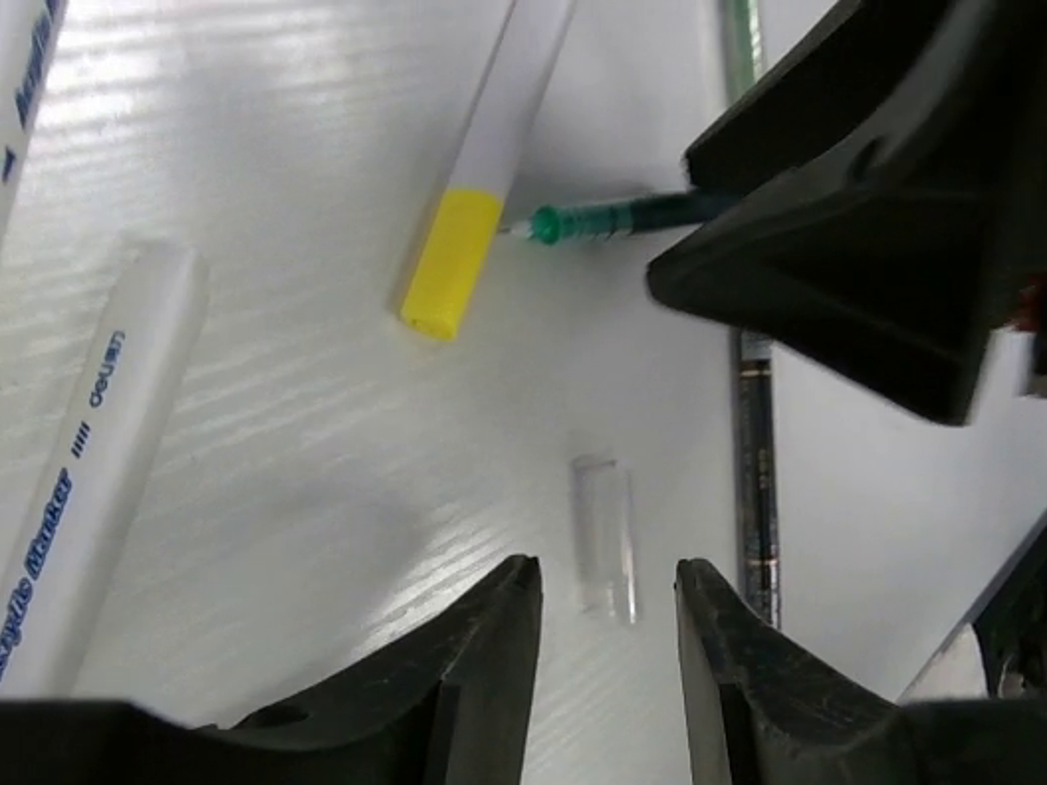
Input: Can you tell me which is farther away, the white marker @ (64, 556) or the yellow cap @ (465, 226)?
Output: the yellow cap
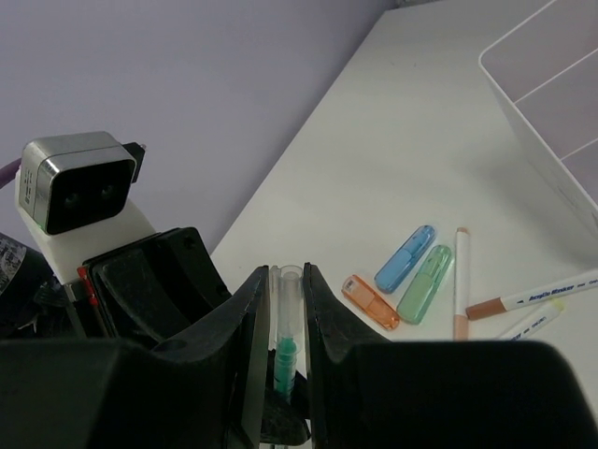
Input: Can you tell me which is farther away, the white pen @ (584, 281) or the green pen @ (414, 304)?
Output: the green pen
